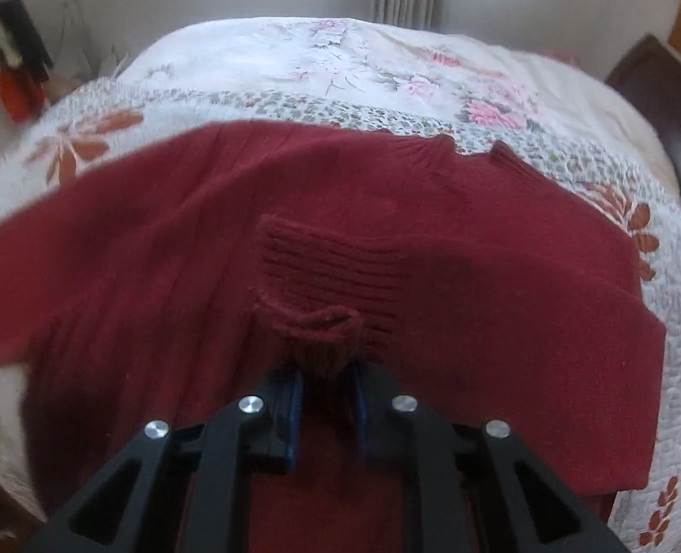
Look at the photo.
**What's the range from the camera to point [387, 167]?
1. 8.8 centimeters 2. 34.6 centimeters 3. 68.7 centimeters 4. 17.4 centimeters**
4.

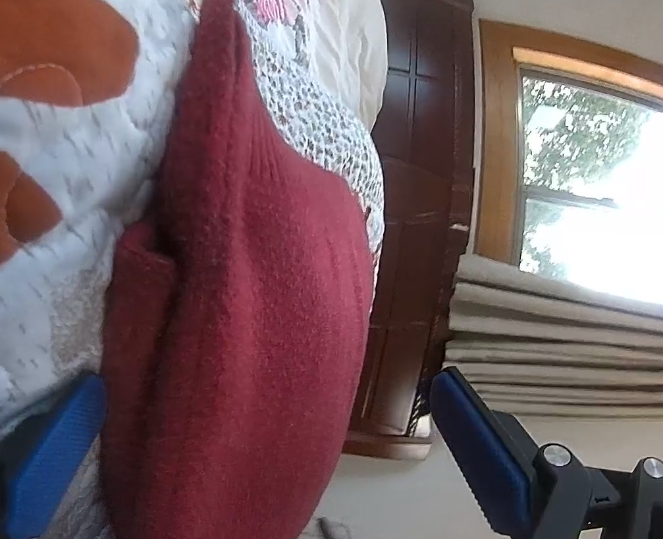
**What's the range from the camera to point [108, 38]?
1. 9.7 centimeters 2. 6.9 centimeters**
2.

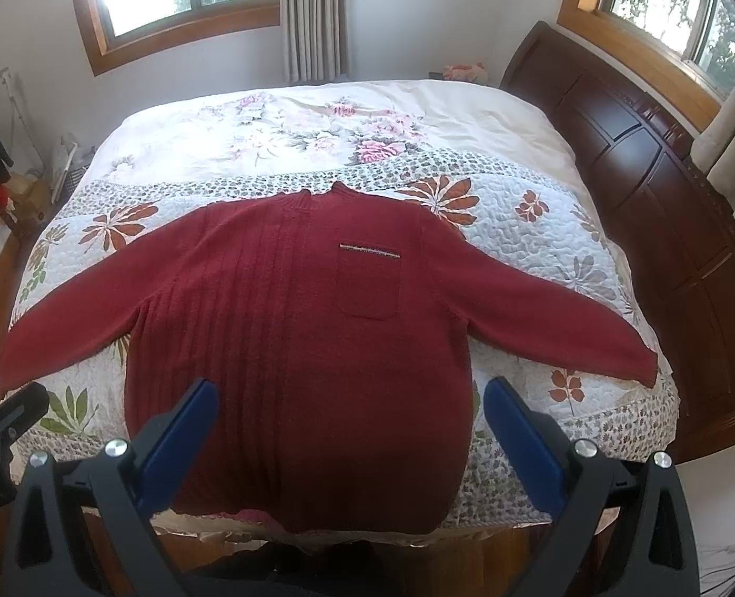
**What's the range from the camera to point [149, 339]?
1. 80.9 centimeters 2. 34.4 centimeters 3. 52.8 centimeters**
2.

